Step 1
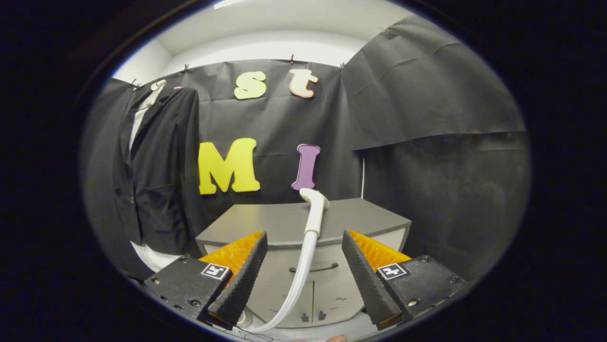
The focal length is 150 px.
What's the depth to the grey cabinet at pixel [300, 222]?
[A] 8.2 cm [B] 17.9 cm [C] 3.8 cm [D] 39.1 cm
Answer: [D] 39.1 cm
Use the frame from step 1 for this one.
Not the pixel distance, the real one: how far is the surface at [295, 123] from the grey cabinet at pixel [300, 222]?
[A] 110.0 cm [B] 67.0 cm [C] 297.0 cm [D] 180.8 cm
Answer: [B] 67.0 cm
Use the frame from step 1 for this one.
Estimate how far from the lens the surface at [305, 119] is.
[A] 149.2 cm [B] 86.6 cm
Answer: [B] 86.6 cm
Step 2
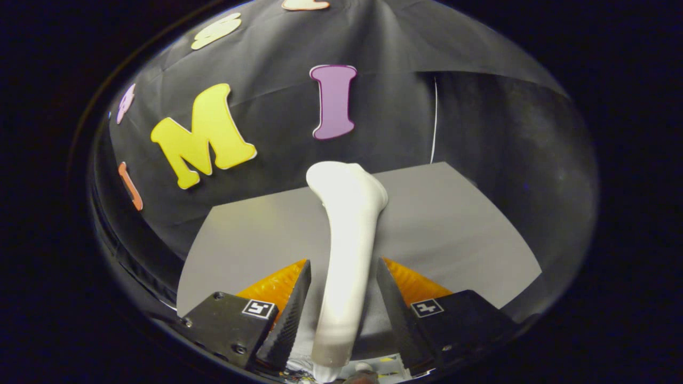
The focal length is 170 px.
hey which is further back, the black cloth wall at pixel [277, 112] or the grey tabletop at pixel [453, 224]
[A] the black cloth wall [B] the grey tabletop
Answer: [A] the black cloth wall
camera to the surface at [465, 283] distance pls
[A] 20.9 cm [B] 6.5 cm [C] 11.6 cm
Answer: [C] 11.6 cm
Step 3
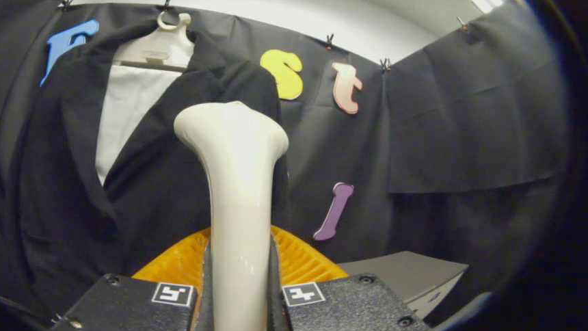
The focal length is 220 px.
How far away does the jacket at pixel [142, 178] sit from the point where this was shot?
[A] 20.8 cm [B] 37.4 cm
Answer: [A] 20.8 cm
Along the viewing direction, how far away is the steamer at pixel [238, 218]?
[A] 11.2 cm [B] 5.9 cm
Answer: [A] 11.2 cm
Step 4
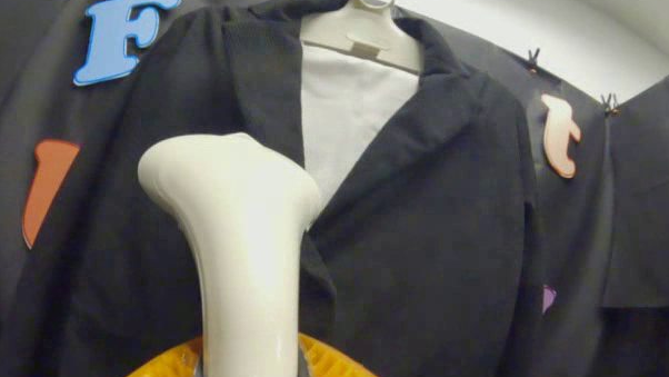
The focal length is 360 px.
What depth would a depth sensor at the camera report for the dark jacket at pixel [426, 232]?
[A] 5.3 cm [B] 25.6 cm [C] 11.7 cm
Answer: [B] 25.6 cm
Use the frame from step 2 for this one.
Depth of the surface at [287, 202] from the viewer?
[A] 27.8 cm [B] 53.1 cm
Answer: [A] 27.8 cm
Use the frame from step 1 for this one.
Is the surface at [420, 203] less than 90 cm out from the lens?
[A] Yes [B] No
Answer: [A] Yes
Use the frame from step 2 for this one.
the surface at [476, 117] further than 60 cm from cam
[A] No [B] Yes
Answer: [A] No
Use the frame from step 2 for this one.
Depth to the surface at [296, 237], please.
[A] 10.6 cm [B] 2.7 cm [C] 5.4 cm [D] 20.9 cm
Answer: [D] 20.9 cm
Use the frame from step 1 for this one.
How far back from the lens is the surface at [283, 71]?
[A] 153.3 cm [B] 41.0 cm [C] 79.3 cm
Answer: [C] 79.3 cm
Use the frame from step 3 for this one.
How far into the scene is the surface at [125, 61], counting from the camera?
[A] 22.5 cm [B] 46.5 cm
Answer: [A] 22.5 cm
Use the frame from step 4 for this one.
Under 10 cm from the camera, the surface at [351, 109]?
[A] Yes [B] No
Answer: [B] No
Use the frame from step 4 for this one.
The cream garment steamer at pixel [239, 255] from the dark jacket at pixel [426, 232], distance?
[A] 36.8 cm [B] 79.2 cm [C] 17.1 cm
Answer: [C] 17.1 cm
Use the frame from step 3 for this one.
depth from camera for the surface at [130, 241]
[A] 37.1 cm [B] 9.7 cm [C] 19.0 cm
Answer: [C] 19.0 cm
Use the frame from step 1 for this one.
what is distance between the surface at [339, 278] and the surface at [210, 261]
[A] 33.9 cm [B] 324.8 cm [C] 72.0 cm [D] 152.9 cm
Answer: [A] 33.9 cm
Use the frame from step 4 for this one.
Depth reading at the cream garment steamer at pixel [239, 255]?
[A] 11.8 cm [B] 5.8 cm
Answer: [A] 11.8 cm
